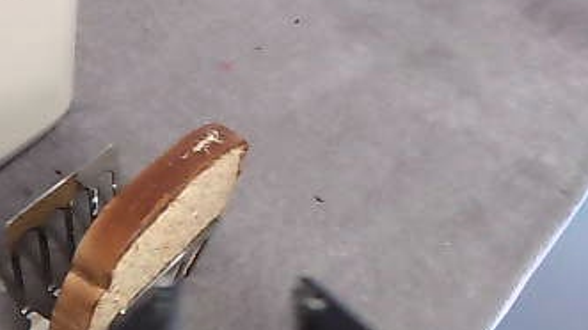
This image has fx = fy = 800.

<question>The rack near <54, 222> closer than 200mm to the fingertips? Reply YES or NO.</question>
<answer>NO.</answer>
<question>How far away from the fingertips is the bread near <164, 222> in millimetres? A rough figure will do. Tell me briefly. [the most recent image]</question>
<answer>About 195mm from the bread near <164, 222>.</answer>
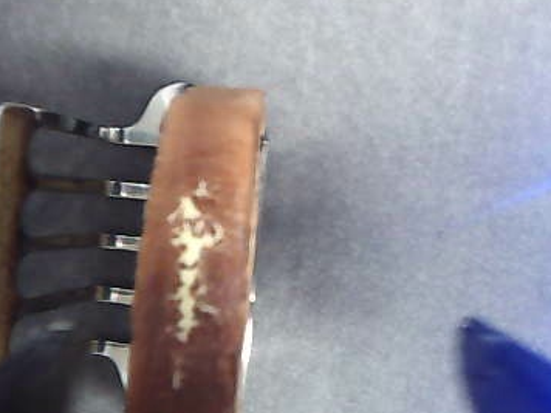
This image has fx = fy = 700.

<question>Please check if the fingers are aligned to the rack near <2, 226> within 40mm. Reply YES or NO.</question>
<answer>NO.</answer>
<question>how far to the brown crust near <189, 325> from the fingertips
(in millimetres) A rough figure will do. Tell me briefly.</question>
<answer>29mm in a straight line.</answer>
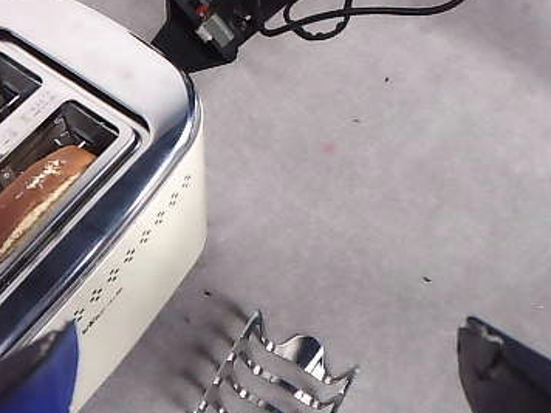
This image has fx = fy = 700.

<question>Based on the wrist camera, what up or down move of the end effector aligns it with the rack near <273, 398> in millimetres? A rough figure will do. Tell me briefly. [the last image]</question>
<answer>226mm down in the tool frame.</answer>
